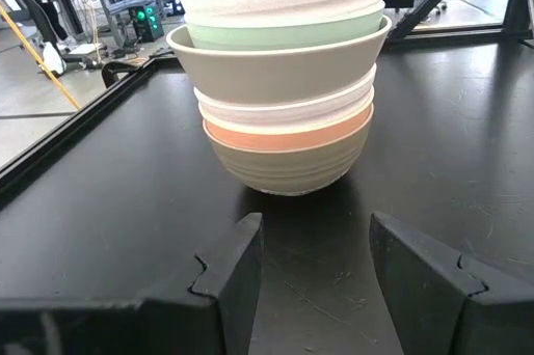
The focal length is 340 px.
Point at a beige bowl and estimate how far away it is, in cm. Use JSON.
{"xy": [292, 75], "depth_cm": 21.0}
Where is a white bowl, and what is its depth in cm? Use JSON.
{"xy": [258, 1], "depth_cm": 19.7}
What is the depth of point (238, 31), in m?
0.209
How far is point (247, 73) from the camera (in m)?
0.210
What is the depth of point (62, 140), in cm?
46.9
